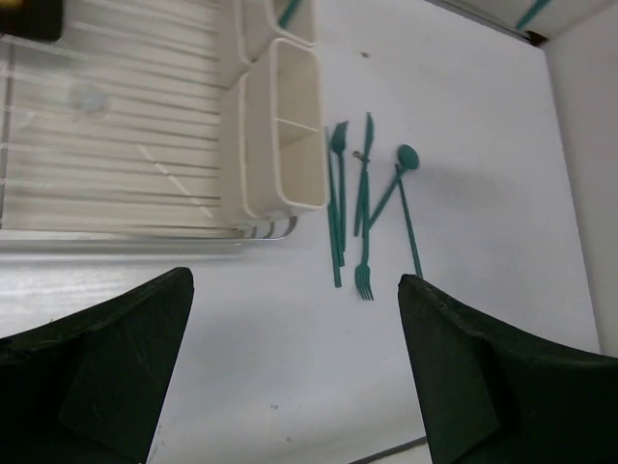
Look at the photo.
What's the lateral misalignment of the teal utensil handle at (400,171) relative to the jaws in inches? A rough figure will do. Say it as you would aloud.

right by five inches

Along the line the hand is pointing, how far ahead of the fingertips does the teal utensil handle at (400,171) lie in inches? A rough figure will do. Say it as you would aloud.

fourteen inches

